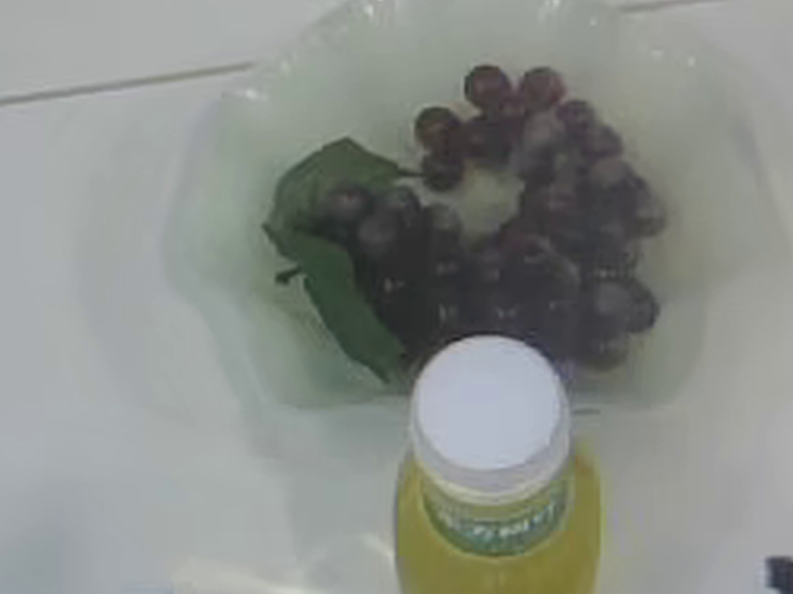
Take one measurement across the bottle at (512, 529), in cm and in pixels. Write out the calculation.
Physical size ≈ 5.9 cm
Edge pixels: (396, 529), (601, 529)
Apparent size = 601 - 396 = 205 px
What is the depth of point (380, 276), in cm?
58.0
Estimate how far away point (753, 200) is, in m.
0.598
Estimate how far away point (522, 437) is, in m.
0.383
